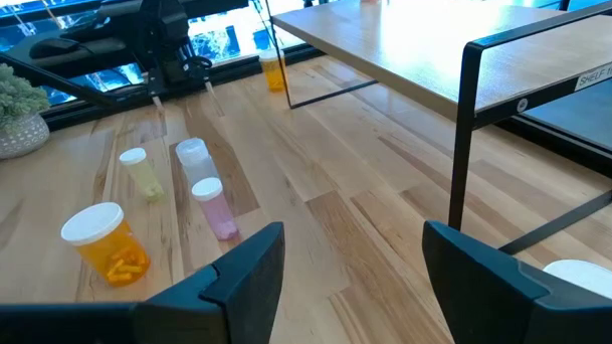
### A curtain is lowered over the photo from its top edge. Which of the white cap near column 96, row 219 or the yellowish bottle near column 133, row 159 gets covered first?
the yellowish bottle

### To tow the yellowish bottle near column 133, row 159 further from the centre of the photo, which side of it should the rope be tied to, left or right?
left

### Which direction, right or left, would you tug the yellowish bottle near column 133, row 159 to get it nearer the middle of the image?
right

### Is the gripper's left side, from the camera's view, the side facing the white cap near column 96, row 219?
yes

### Suppose the white cap near column 96, row 219 stays put and the gripper edges right from the camera's view. Does the gap between them shrink?
no

